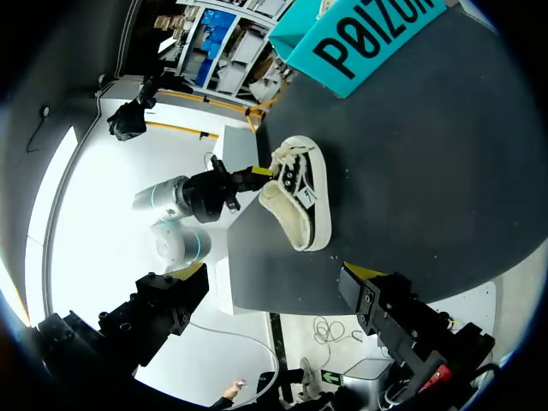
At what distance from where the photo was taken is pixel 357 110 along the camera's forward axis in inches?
11.54

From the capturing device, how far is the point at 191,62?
2.09 m

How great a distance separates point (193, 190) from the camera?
0.32 meters

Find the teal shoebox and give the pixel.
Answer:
[367,39]

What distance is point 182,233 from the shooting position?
392 mm

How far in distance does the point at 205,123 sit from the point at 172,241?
2.10 metres

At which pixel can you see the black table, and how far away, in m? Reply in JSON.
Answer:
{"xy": [412, 170], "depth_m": 0.200}

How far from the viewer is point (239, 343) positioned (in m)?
1.30

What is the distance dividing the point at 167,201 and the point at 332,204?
1.122ft

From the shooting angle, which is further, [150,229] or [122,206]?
[122,206]

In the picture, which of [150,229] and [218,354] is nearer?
[150,229]

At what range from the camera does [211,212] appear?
0.31 m

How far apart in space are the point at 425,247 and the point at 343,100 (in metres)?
0.32

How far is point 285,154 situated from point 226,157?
1.041 ft

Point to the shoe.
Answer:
(295, 206)

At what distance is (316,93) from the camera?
407 millimetres

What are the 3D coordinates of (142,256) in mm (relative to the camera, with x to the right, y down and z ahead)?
(-1185, 470, 1232)

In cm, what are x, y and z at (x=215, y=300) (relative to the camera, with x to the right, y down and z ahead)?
(-54.9, 87.3, 140.1)

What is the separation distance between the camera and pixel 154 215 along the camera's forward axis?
0.36m

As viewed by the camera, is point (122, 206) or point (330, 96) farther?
point (122, 206)
